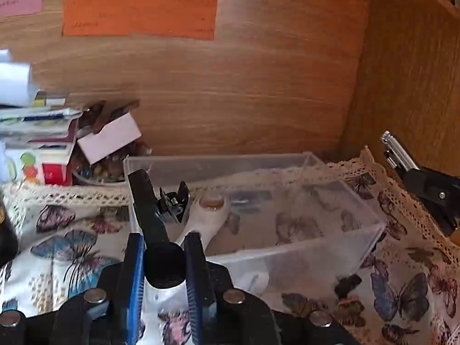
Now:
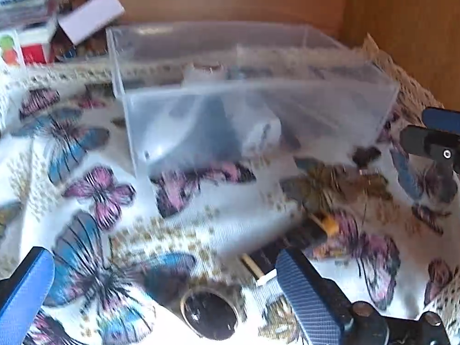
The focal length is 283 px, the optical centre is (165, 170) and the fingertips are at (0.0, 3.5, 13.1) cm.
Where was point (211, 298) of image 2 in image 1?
out of view
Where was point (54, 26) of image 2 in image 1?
[73, 146]
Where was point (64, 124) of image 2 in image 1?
[81, 250]
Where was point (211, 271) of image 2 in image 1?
out of view
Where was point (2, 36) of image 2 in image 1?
[25, 153]
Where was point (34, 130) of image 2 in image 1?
[54, 252]
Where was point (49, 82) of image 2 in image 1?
[66, 200]
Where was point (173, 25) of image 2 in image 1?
[183, 158]
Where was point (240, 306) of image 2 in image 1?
out of view
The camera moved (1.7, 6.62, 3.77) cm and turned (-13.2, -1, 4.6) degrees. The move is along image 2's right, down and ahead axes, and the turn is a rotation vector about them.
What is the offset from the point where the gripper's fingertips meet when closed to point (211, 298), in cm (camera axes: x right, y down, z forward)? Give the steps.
In image 1: out of view, so can't triangulate
Depth ≈ 14.5 cm
Right of the camera ≈ 2.5 cm
Down from the camera ≈ 7.1 cm
Offset = (right, down, depth) − fingertips = (2.5, 7.1, 14.5) − (0.0, 3.5, 13.1) = (2.5, 3.6, 1.4) cm
Would closing now pinch that exact spot? no
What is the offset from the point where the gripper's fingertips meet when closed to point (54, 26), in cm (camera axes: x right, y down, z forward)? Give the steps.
In image 1: (73, 146)
Lens distortion: too large to triangulate
Depth ≈ 26.6 cm
Right of the camera ≈ -12.3 cm
Down from the camera ≈ -16.0 cm
Offset = (right, down, depth) − fingertips = (-12.3, -16.0, 26.6) − (0.0, 3.5, 13.1) = (-12.3, -19.5, 13.5) cm
Would closing now pinch that exact spot? no
